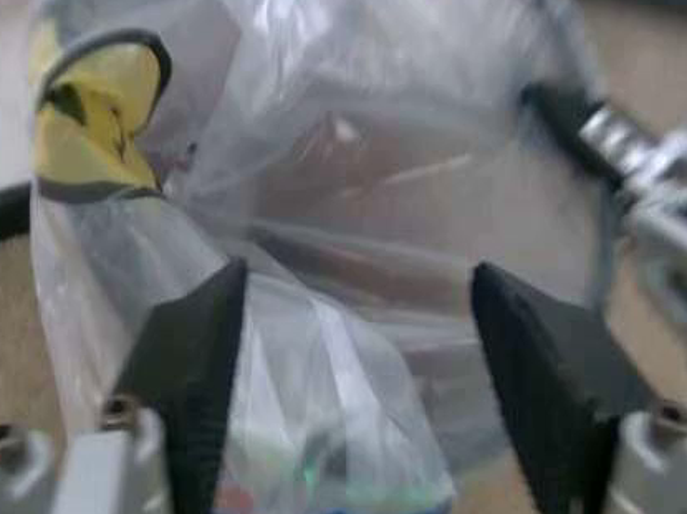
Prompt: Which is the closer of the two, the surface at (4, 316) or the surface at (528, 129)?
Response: The surface at (528, 129)

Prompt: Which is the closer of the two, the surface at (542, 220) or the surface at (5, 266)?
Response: The surface at (542, 220)

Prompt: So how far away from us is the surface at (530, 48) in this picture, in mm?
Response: About 278 mm

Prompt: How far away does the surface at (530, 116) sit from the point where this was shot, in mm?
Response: About 275 mm

